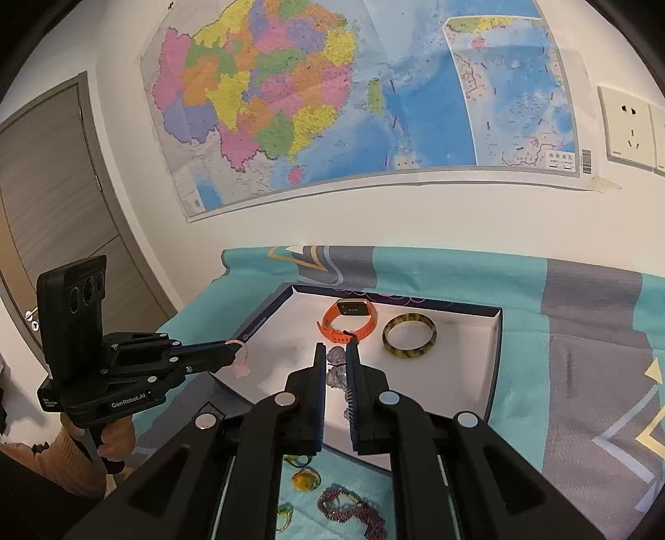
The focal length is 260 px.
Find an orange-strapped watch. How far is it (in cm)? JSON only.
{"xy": [347, 306], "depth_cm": 32.8}
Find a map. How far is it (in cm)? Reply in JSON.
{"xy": [269, 96], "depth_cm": 31.2}
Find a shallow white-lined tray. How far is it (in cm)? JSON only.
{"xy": [449, 381], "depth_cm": 21.4}
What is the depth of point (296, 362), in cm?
29.5
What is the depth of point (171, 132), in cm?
48.7
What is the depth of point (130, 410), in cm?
10.9
